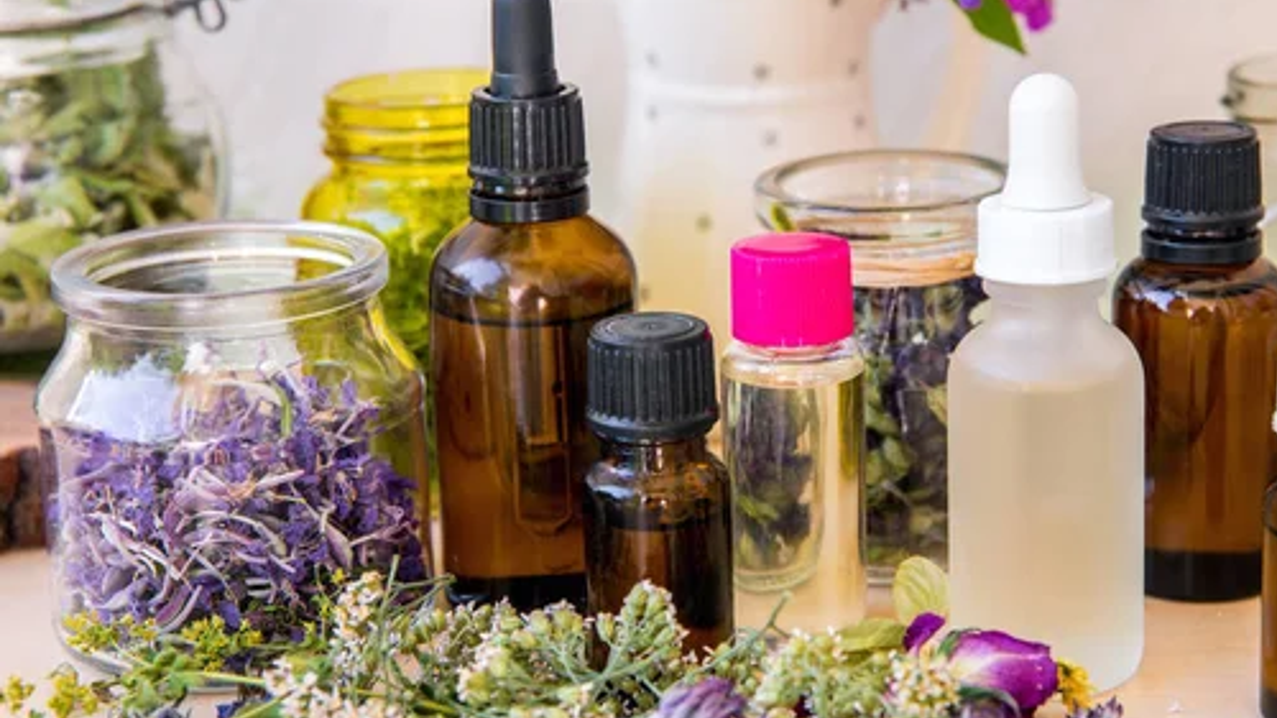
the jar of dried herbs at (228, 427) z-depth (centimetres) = 56.5
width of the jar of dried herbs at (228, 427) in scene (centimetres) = 6.8
